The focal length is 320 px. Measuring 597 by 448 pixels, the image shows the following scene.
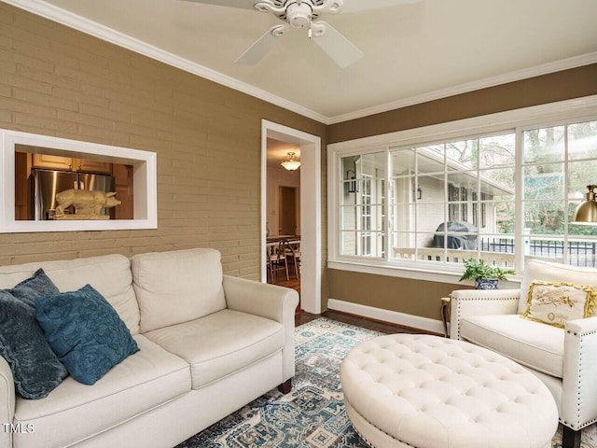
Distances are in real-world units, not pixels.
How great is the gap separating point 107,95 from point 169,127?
49 centimetres

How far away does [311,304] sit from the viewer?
4.32 meters

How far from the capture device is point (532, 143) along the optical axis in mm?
3059

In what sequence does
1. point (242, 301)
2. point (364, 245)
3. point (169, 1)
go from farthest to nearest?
point (364, 245)
point (242, 301)
point (169, 1)

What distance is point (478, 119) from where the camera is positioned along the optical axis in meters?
3.23

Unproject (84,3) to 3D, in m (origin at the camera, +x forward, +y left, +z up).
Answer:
(2.02, 1.34, 1.38)

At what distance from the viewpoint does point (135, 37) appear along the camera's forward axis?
2430 mm

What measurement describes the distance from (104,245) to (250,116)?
1.89 m

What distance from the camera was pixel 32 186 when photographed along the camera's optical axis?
2777 mm

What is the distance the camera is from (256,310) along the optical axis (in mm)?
2422

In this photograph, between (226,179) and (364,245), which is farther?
(364,245)

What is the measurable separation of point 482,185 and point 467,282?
1027 millimetres

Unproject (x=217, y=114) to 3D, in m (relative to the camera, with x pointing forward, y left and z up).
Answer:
(3.09, 0.78, 1.05)

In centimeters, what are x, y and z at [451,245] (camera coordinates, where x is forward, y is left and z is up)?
(360, -172, -25)

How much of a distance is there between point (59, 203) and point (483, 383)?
2779mm

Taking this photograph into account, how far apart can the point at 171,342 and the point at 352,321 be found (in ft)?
8.27

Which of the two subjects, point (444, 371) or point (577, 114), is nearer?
point (444, 371)

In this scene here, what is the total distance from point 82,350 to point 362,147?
3.58m

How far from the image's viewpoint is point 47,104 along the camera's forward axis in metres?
2.06

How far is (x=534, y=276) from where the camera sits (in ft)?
8.28

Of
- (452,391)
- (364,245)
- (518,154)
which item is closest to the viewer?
(452,391)

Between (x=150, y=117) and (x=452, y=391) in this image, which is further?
(x=150, y=117)

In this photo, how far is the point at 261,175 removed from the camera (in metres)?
3.51
